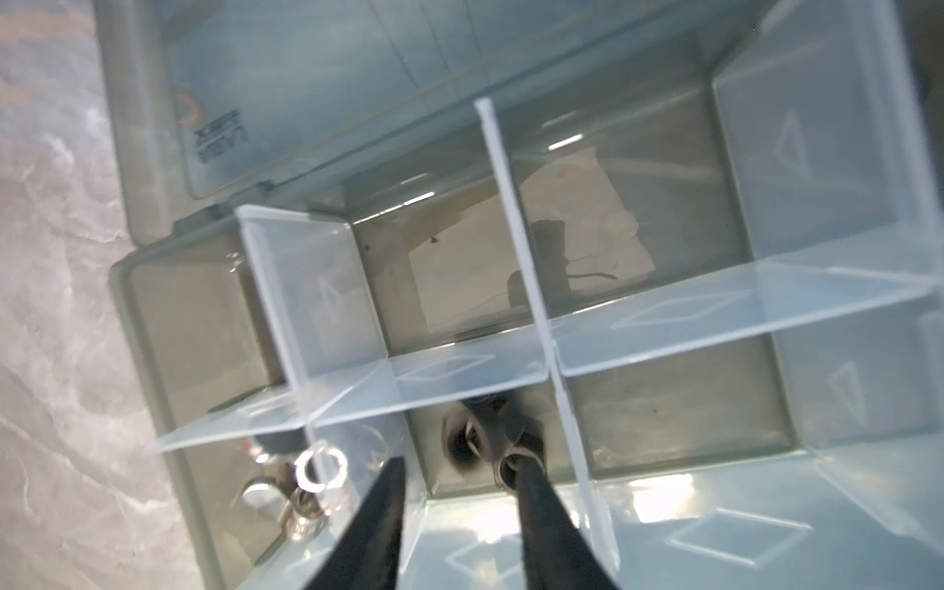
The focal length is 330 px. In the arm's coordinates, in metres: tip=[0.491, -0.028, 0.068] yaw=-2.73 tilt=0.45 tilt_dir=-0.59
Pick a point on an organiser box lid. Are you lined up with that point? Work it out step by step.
Organiser box lid: pixel (306, 86)
Spot straight below the gripper: (478, 422)
Gap right in the picture ≈ -0.082 m
Gap up in the picture ≈ 0.129 m
Picture right, in the arm's axes = (cos(yaw), sin(yaw)) = (cos(-2.73), sin(-2.73)) = (-0.916, -0.400)
Picture up, in the arm's axes = (-sin(yaw), cos(yaw)) = (0.400, -0.916)
Move = gap right × picture right + gap up × picture up = -0.082 × (-0.916, -0.400) + 0.129 × (0.400, -0.916) = (0.127, -0.085) m
Goal = tip + move = (0.491, -0.028) + (0.127, -0.085) = (0.618, -0.113) m
Length of the move = √(0.127² + (-0.085)²) = 0.153 m
Lined up (within 0.02 m)? 0.153 ≥ 0.02, so no
